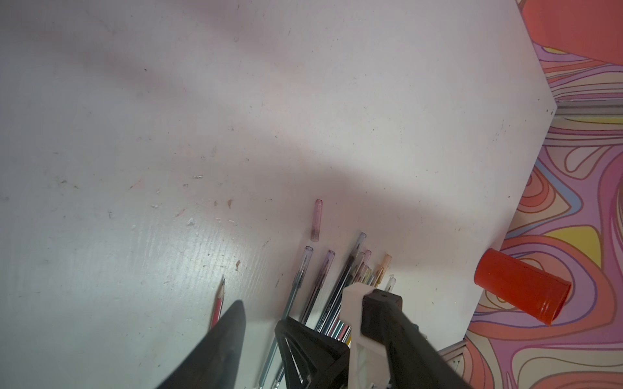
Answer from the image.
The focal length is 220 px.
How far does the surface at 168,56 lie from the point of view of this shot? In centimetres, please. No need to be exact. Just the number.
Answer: 16
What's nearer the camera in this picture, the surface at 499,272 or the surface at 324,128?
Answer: surface at 324,128
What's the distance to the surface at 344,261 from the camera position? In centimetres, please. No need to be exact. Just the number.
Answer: 30
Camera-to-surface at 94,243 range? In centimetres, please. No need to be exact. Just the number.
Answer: 16
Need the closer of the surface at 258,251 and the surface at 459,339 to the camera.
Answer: surface at 258,251
